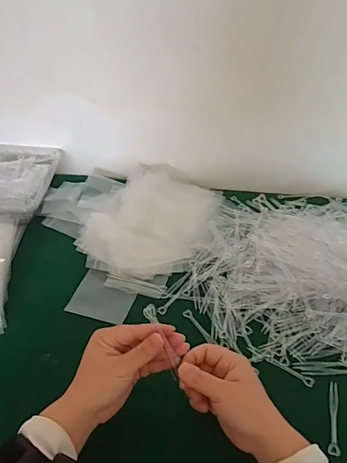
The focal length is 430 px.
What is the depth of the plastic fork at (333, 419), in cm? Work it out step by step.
Opposite edges: (334, 381), (333, 456)
Real size: about 8.3 cm
Apparent size = sqrt((334 - 333)^2 + (456 - 381)^2) = 75 px
Depth = focal length * real size / apparent size = 430 * 8.3 / 75 = 47.6 cm
